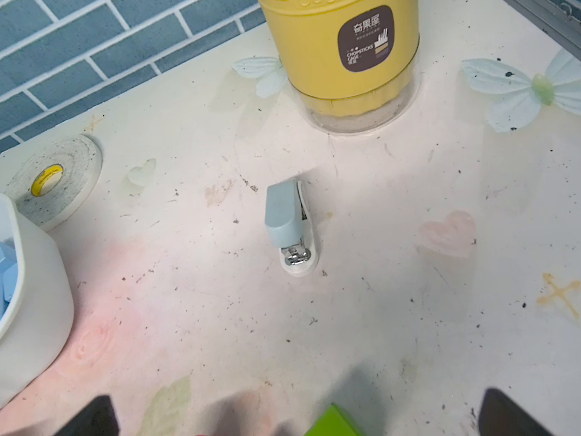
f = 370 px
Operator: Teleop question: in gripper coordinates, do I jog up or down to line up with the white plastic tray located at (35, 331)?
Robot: down
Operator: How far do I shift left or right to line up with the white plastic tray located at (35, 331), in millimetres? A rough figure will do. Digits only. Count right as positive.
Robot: -188
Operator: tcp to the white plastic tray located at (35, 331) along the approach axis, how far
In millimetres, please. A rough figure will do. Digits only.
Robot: 135
